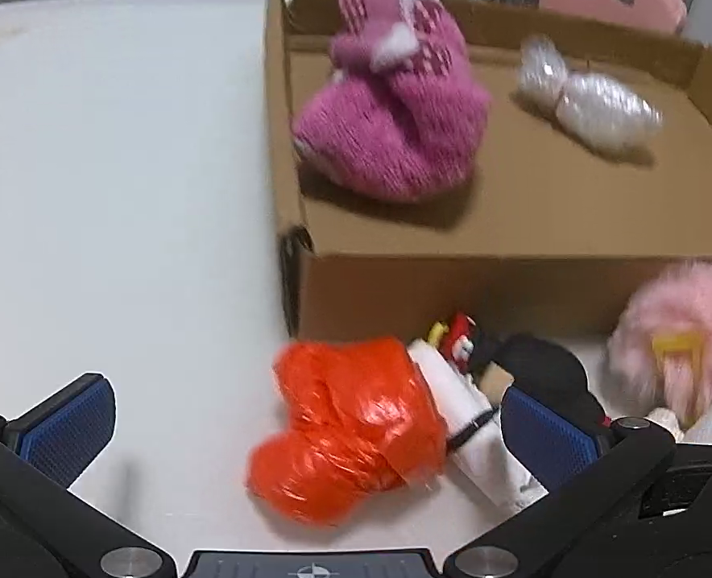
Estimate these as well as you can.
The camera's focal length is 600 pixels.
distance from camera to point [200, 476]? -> About 0.17 meters from the camera.
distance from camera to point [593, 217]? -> About 0.27 meters from the camera.
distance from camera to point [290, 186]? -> About 0.19 meters from the camera.
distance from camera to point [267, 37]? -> About 0.26 meters from the camera.
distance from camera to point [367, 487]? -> About 0.16 meters from the camera.
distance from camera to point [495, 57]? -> About 0.37 meters from the camera.
